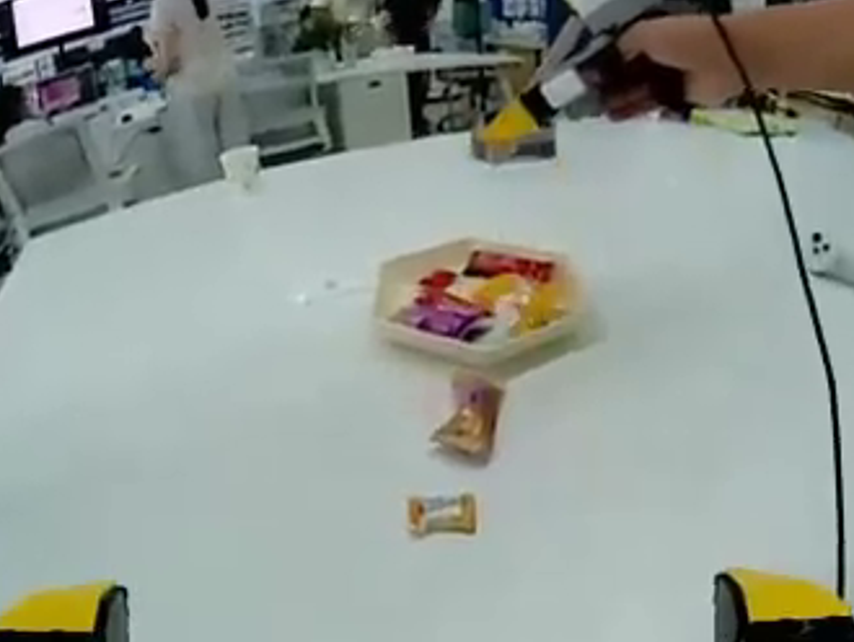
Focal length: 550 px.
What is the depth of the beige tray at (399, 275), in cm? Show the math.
Real size ~ 20.3 cm
Edges: (379, 286), (581, 320)
Apparent size = sqrt((581 - 379)**2 + (320 - 286)**2) = 205 px
Depth = focal length * real size / apparent size = 550 * 20.3 / 205 = 54.5 cm
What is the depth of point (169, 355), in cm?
51.0
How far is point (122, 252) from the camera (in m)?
0.769
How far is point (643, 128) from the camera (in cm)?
120.8
